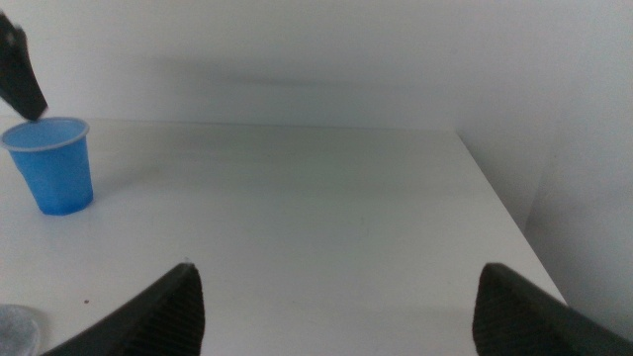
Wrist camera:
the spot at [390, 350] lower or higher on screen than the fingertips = Lower.
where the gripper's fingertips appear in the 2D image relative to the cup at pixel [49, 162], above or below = Below.
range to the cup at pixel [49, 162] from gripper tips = 36.9 centimeters.
